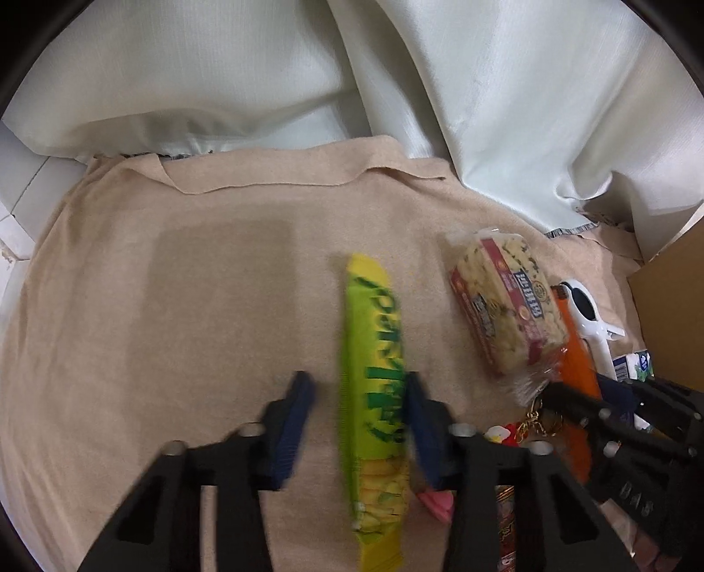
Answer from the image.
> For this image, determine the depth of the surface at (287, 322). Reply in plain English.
The surface at (287, 322) has a depth from the camera of 0.122 metres.
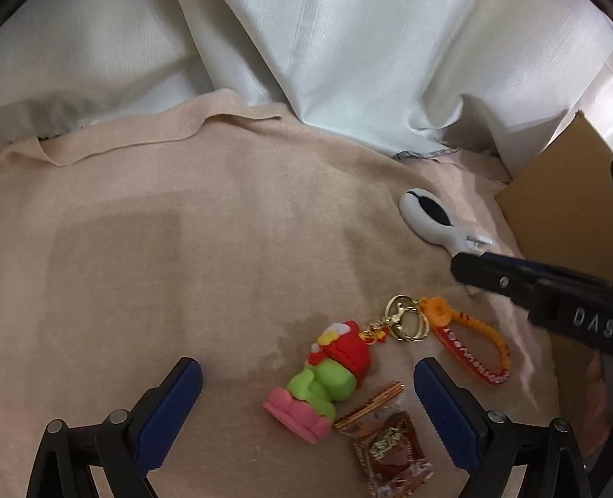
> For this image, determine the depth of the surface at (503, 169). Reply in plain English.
The surface at (503, 169) has a depth from the camera of 0.288 metres.
